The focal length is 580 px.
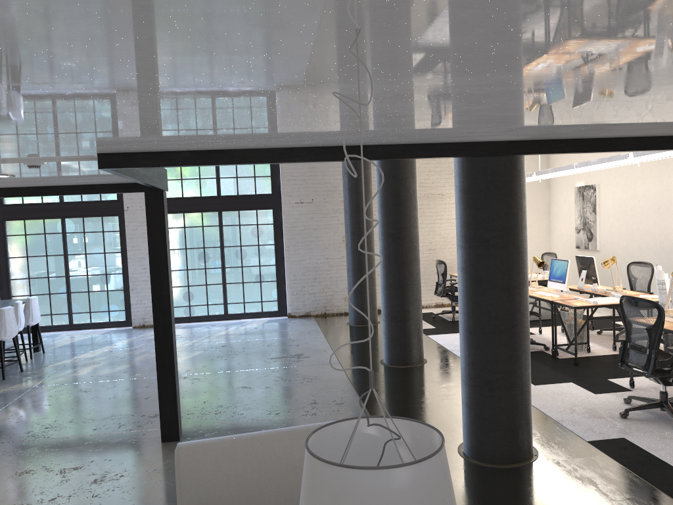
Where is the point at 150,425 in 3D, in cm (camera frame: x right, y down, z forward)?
(-179, 157, 561)

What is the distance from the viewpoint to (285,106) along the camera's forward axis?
2.14 metres

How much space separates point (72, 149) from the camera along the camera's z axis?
9.69ft

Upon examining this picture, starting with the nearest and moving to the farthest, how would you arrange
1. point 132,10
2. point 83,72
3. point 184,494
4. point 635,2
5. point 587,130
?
point 132,10 < point 635,2 < point 83,72 < point 184,494 < point 587,130

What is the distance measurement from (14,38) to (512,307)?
12.1ft

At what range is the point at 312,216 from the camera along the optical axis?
11.6m

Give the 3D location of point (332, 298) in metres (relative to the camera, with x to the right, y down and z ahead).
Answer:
(-0.07, 0.76, 11.80)

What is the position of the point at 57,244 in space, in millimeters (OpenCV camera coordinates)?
(-5446, -336, 11376)

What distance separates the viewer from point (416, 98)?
2.11 meters

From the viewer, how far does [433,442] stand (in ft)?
4.76

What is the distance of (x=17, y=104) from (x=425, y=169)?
412 inches

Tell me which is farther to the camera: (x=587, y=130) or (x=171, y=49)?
(x=587, y=130)

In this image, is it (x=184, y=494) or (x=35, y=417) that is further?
(x=35, y=417)

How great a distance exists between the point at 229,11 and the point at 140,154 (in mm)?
2161

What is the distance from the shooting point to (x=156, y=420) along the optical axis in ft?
18.8

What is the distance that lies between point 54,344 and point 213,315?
2.97 meters

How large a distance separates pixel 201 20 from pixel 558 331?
885 centimetres

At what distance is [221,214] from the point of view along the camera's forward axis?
1170cm

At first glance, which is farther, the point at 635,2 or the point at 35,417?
the point at 35,417

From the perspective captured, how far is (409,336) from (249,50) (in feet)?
20.4

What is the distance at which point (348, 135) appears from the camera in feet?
9.60

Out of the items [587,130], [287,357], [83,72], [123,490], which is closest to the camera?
[83,72]

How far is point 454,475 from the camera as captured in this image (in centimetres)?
419
